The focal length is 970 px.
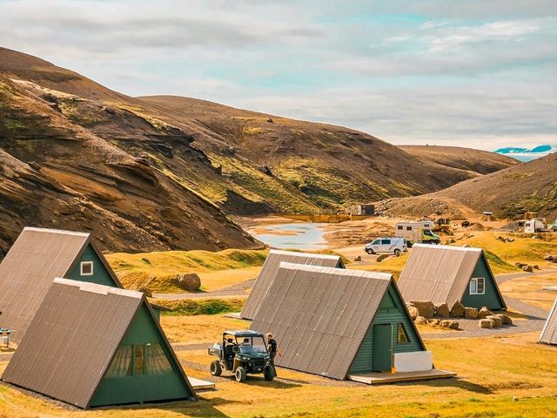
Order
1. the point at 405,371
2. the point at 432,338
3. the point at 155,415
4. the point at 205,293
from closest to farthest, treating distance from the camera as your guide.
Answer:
the point at 155,415
the point at 405,371
the point at 432,338
the point at 205,293

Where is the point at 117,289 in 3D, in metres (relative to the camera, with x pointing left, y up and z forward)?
(6.25, -3.13, 37.66)

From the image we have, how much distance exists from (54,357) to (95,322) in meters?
2.41

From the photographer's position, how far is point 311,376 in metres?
44.4

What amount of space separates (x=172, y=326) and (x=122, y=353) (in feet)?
74.4

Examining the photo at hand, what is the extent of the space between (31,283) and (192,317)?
44.8 ft

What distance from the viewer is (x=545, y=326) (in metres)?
56.9

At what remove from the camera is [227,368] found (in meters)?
42.8

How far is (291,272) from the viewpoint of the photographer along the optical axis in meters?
50.6

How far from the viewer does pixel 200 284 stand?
77562 millimetres

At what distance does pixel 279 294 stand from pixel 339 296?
479cm

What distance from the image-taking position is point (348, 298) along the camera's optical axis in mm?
46344

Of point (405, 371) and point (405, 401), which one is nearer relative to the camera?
point (405, 401)

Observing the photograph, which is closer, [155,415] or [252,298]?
[155,415]

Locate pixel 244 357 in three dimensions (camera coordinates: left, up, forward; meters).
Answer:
(1.49, -6.45, 42.03)

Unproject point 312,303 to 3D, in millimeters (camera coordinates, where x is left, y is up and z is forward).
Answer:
(-1706, -4685, 48000)

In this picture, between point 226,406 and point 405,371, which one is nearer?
point 226,406

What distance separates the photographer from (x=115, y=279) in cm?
5503

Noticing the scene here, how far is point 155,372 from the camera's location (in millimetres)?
36688

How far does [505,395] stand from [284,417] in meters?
12.0

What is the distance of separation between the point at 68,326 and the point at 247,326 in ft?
77.3

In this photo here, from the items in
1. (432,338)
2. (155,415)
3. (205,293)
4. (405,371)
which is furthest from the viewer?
(205,293)

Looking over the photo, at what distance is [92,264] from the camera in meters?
53.9
